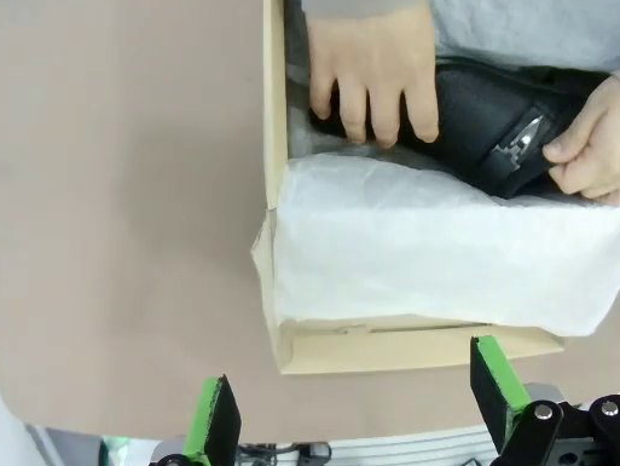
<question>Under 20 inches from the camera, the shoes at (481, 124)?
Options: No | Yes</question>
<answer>Yes</answer>
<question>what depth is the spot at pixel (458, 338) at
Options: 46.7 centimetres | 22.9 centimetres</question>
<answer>46.7 centimetres</answer>
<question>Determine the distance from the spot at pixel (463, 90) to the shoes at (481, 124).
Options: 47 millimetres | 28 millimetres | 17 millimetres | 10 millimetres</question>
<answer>28 millimetres</answer>
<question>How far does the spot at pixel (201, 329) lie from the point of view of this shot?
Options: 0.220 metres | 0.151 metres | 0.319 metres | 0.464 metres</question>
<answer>0.464 metres</answer>
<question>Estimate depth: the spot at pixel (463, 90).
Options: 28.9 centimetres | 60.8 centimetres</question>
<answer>28.9 centimetres</answer>
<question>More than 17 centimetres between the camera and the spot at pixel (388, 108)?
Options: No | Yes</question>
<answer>Yes</answer>
